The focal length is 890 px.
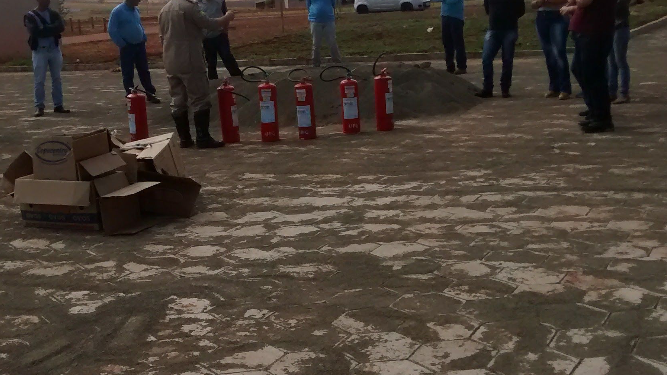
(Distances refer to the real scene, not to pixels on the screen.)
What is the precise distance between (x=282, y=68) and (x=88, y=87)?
424cm

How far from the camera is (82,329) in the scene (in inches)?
168

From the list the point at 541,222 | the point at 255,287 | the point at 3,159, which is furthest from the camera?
the point at 3,159

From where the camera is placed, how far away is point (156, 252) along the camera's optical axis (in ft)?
18.1

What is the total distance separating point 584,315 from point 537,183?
284 centimetres

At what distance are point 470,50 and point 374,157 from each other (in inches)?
522

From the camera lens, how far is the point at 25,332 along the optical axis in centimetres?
427

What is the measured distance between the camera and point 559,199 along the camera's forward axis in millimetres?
6302

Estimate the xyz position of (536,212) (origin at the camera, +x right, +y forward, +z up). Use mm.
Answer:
(1361, 5971, -168)

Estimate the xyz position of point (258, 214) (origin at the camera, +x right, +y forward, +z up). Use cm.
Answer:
(-54, 634, -19)

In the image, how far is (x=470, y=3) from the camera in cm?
4790

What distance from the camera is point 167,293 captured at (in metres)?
4.70

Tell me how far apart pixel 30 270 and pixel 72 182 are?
3.00 feet

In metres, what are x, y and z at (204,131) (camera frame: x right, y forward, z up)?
(-1.36, 9.29, 0.59)

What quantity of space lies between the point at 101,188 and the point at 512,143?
14.0ft

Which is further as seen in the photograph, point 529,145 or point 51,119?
point 51,119

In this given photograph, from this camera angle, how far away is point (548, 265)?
483 centimetres

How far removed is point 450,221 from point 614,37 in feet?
17.0

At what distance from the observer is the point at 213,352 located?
154 inches

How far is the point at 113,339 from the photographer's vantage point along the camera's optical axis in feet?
13.5

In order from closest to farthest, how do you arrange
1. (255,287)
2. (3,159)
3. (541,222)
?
(255,287) → (541,222) → (3,159)

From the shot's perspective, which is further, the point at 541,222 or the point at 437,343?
the point at 541,222

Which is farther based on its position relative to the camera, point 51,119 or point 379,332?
point 51,119
